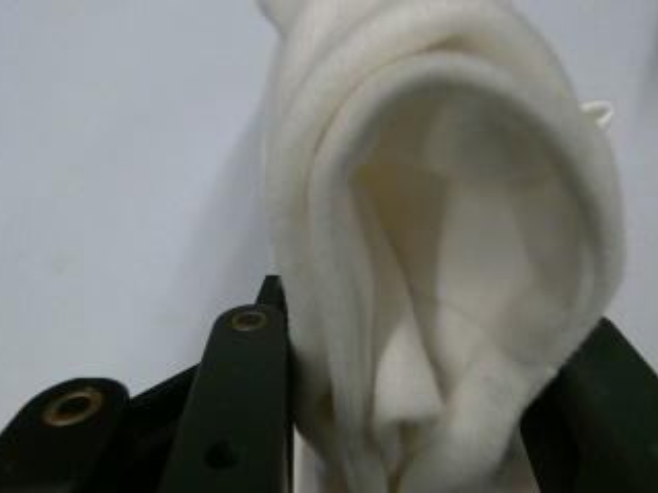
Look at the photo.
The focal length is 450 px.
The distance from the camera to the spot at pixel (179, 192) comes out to 18.9 centimetres.
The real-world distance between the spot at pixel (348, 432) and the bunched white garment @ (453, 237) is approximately 3.6 centimetres.
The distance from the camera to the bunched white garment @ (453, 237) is 7.4 centimetres.
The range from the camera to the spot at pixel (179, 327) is 16.9 centimetres.
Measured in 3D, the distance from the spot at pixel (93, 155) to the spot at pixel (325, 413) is 17.8 centimetres.
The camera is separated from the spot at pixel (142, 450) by 6.5 centimetres.
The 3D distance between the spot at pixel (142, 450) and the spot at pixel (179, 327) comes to 10.8 centimetres.
